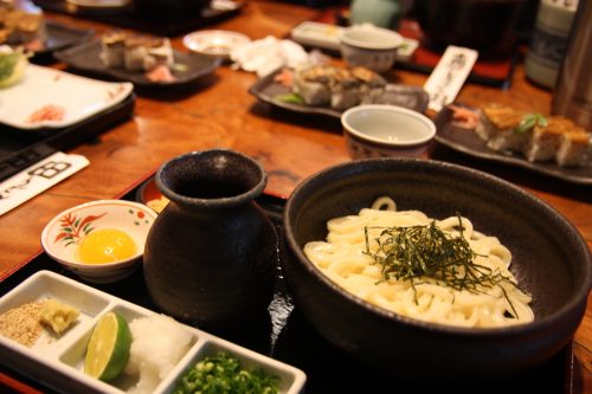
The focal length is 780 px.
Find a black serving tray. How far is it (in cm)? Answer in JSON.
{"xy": [275, 89], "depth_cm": 91.4}
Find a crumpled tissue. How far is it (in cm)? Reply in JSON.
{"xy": [268, 56], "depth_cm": 101.4}
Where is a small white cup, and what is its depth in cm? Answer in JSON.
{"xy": [386, 131], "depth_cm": 76.4}
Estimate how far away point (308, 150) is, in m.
0.808
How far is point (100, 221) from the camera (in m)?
0.621
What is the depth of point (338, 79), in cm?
84.5
